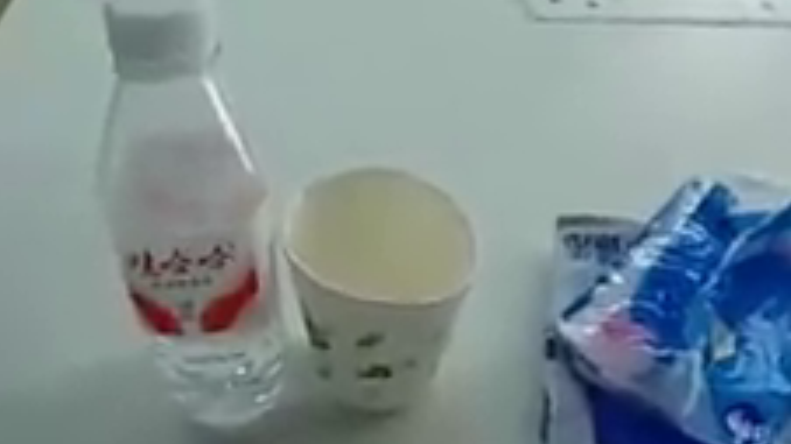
<question>What would the paper cup measure tip to tip? Give it in inches. Reply in plain English.</question>
<answer>Taking its longest dimension, the paper cup measures about 3.8 in.</answer>
<question>Report the depth value at the paper cup. Give it in inches. Reply in plain English.</question>
<answer>Measured from the camera, the paper cup is 11.3 in away.</answer>
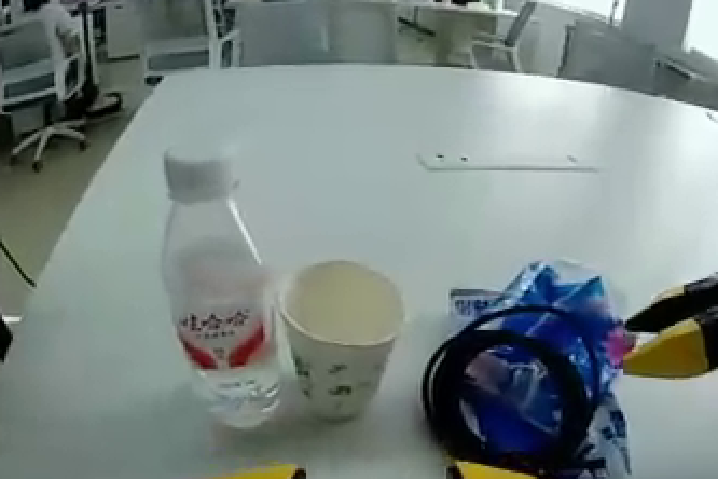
<question>What would the white paper cup measure tip to tip? Give it in inches. Reply in plain English.</question>
<answer>Taking its longest dimension, the white paper cup measures about 3.6 in.</answer>
<question>Report the depth value at the white paper cup. Give it in inches. Reply in plain English.</question>
<answer>Measured from the camera, the white paper cup is 10.9 in away.</answer>
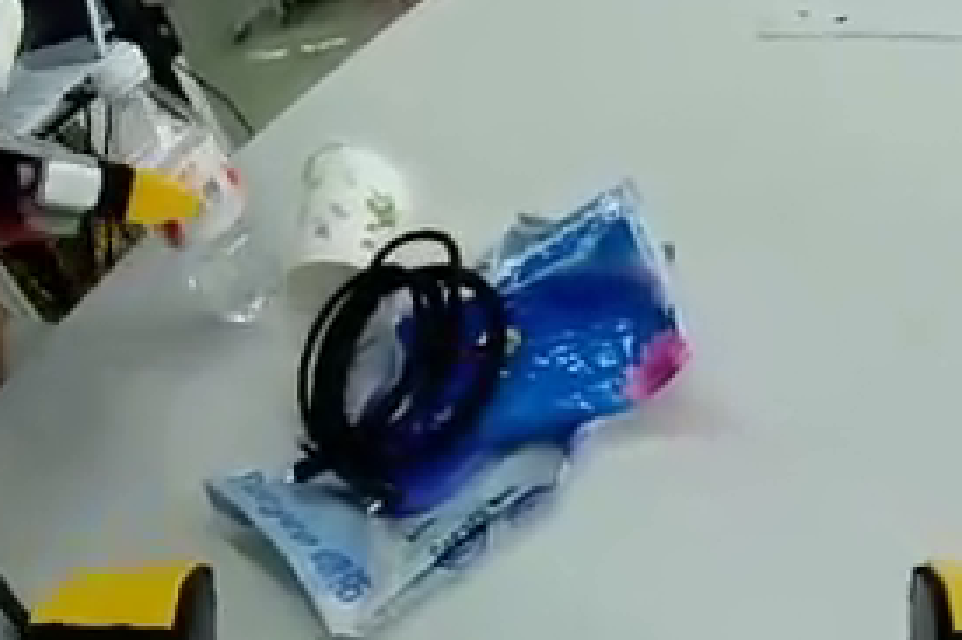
<question>Report the depth value at the white paper cup. Give it in inches. Reply in plain English.</question>
<answer>Measured from the camera, the white paper cup is 15.1 in away.</answer>
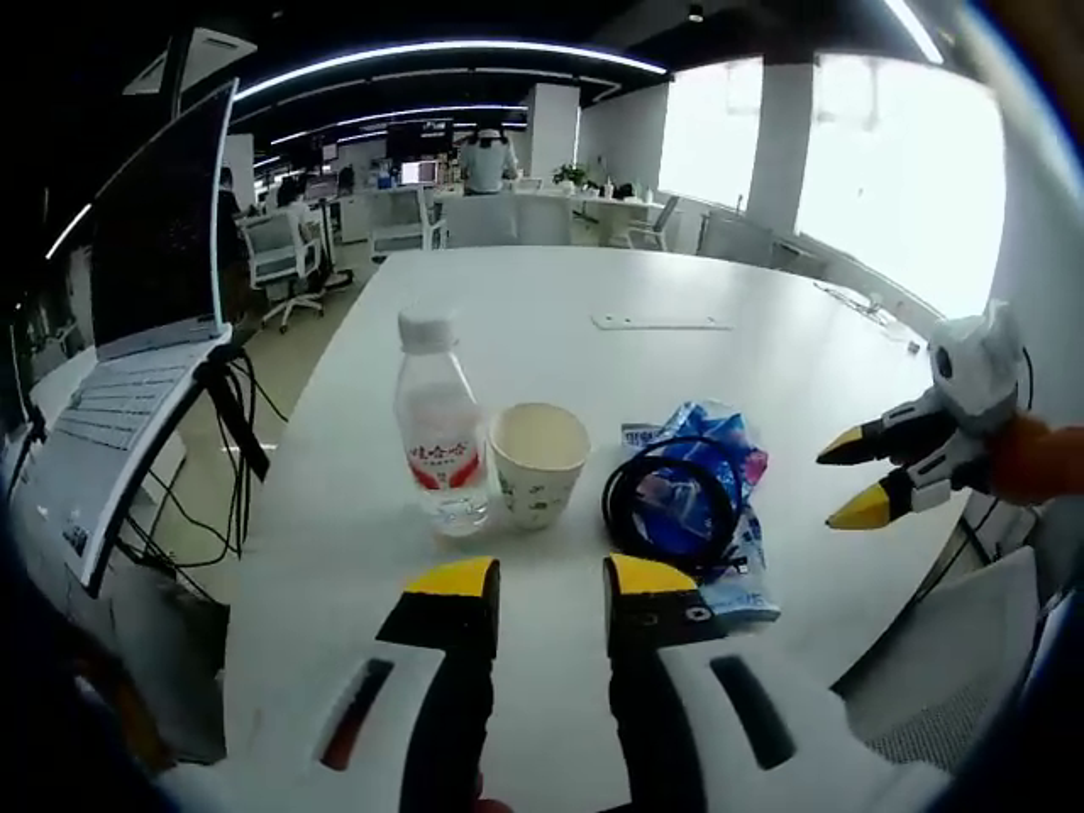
<question>Report the depth value at the white paper cup. Give it in inches. Reply in plain English.</question>
<answer>Measured from the camera, the white paper cup is 10.8 in away.</answer>
